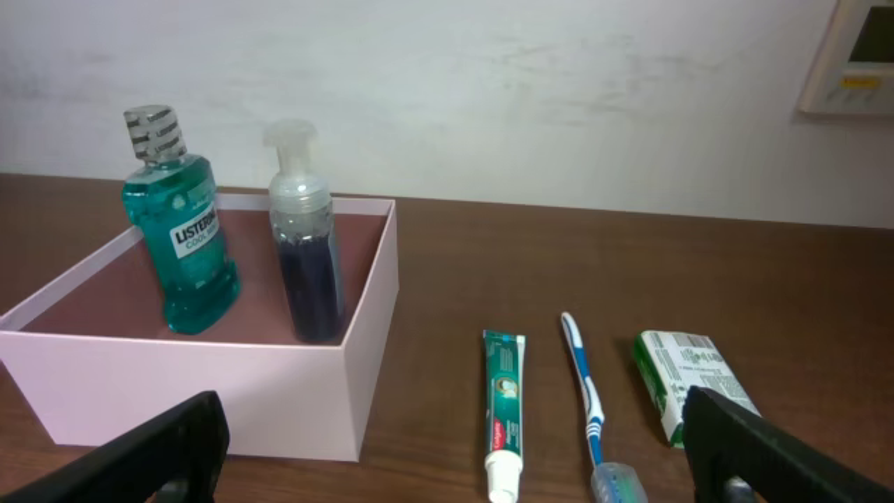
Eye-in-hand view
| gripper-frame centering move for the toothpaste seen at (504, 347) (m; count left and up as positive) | [-0.047, -0.144] |
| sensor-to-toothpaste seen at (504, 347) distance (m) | 0.353 |
